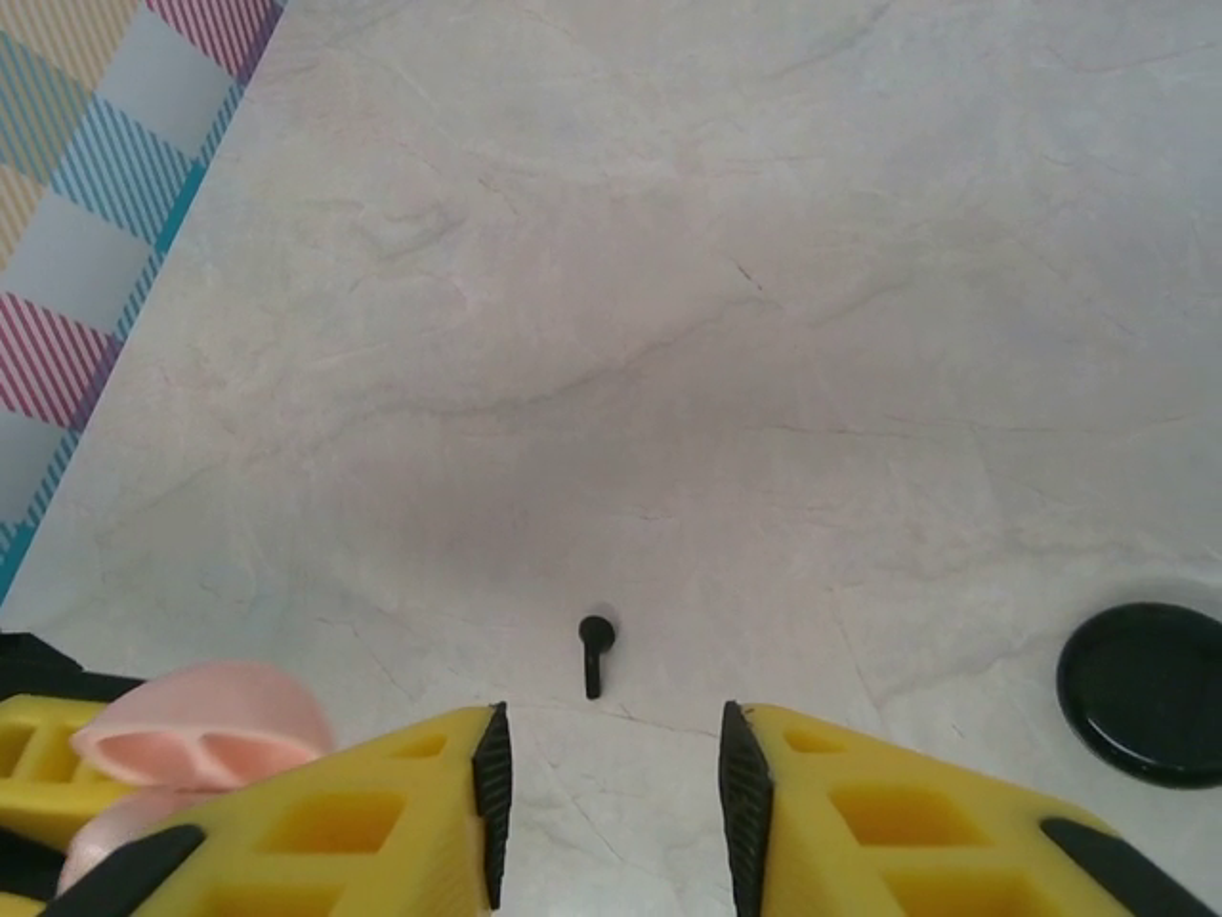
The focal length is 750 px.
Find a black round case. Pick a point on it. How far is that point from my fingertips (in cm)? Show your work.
Where the fingertips would meet: pixel (614, 744), depth ≈ 9.3 cm
Black round case: pixel (1146, 692), depth ≈ 20.3 cm
Forward = object depth − fingertip depth = 20.3 − 9.3 = 11.0 cm
Right of the fingertips ≈ 14.7 cm
Down from the fingertips ≈ 2.8 cm
Total distance = √(forward² + right² + down²) = √(11.0² + 14.7² + 2.8²) = 18.6 cm
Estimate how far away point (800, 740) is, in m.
0.079
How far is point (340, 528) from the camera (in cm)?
40.9
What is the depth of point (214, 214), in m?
0.594
